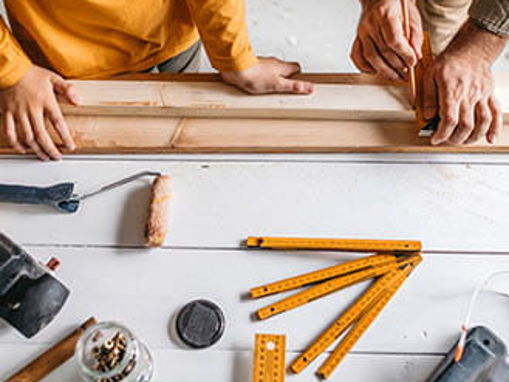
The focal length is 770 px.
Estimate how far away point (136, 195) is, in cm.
92.1
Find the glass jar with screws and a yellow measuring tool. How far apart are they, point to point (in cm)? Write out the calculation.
Glass jar with screws: pixel (113, 359), depth ≈ 78.8 cm
Yellow measuring tool: pixel (333, 245), depth ≈ 87.2 cm
Difference in the image plane ≈ 26.0 cm
Depth difference = 87.2 − 78.8 = 8.4 cm
Straight-line distance = √(difference in the image plane² + depth difference²) = √(26.0² + 8.4²) = 27.3 cm
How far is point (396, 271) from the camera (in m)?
0.857
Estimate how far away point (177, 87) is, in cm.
96.5
